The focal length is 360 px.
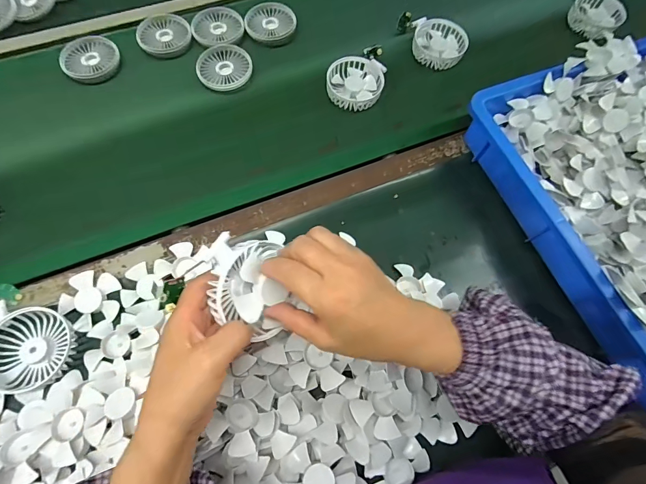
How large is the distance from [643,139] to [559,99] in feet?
0.397

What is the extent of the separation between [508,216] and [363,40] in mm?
403

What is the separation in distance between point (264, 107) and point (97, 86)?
0.264m

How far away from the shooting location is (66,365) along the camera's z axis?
0.408m

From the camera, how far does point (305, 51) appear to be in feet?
2.028

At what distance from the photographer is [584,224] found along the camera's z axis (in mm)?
480

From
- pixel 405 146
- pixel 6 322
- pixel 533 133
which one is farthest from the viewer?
pixel 405 146

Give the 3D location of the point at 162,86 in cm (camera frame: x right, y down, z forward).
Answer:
(-26.0, -25.1, 58.2)

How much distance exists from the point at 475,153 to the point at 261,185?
1.110ft

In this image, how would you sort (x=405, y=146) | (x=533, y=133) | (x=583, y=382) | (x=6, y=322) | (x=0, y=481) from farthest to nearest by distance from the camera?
1. (x=405, y=146)
2. (x=533, y=133)
3. (x=6, y=322)
4. (x=0, y=481)
5. (x=583, y=382)

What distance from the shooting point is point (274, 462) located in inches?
14.13

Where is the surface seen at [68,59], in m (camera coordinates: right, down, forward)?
(-0.410, -0.294, 0.576)

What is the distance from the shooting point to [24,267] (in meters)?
0.473

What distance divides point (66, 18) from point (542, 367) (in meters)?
0.866

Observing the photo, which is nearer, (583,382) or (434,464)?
(583,382)

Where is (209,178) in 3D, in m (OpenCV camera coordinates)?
(-0.187, -0.104, 0.592)

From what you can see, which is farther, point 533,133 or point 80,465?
point 533,133

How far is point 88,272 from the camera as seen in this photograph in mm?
446

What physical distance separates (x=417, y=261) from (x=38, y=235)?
1.696 feet

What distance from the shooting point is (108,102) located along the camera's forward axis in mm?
559

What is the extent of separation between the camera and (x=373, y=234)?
50.2 centimetres

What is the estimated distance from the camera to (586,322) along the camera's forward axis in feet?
1.553

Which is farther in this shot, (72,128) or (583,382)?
(72,128)
